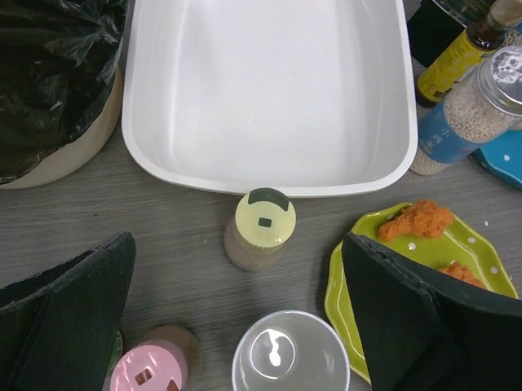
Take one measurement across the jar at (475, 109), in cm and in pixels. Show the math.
True span ≈ 5.7 cm
Endpoints: (459, 83), (494, 138)
Span in the image = √((494 - 459)² + (138 - 83)²) = 65 px
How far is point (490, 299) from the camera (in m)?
0.08
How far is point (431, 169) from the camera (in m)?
0.39
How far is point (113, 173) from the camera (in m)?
0.38
